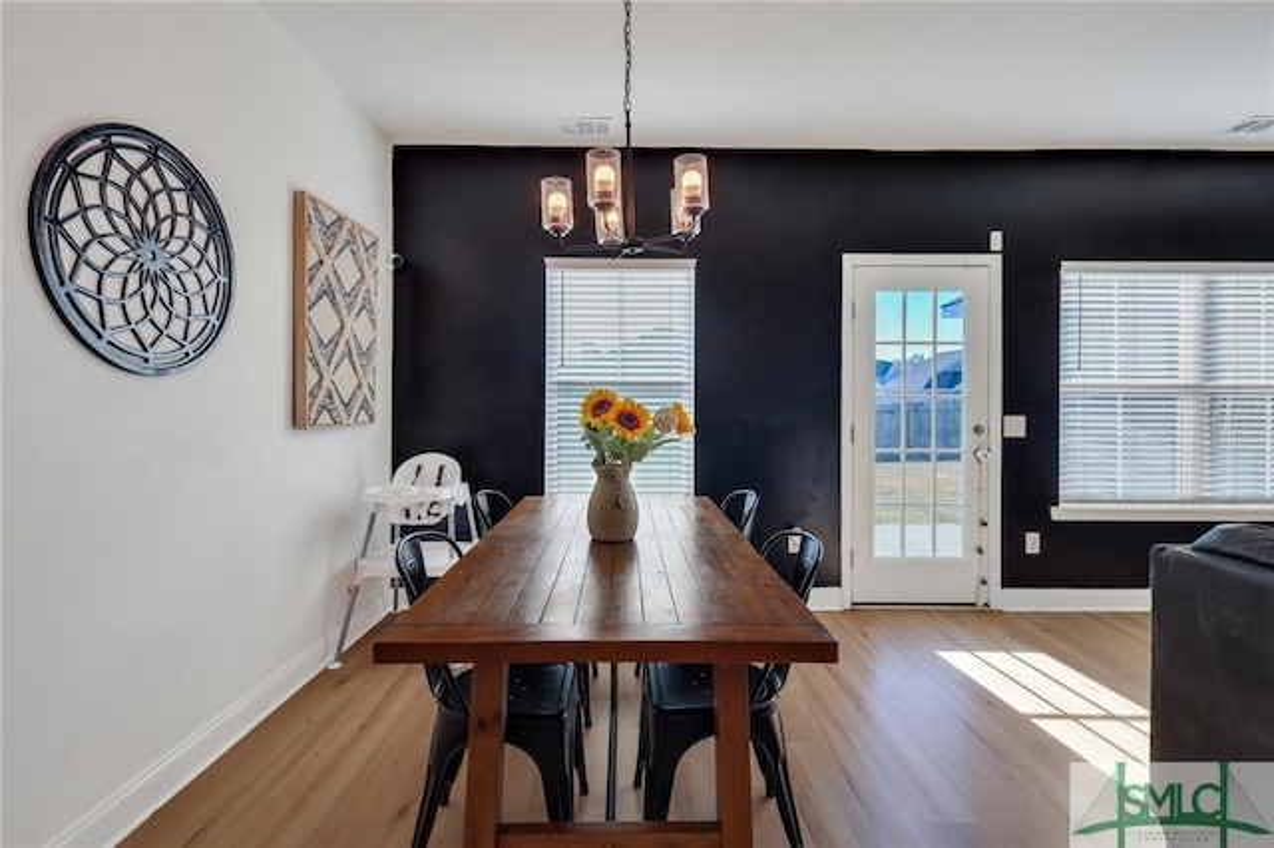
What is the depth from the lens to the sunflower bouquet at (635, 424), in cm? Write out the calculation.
Edge pixels: (579, 426), (695, 426)
True size across the line of sight: about 35.8 cm
Size in the image = 695 - 579 = 116 px
Focal length: about 640 px
Distance from the camera = focal length * true size / size in the image = 640 * 35.8 / 116 = 197.5 cm
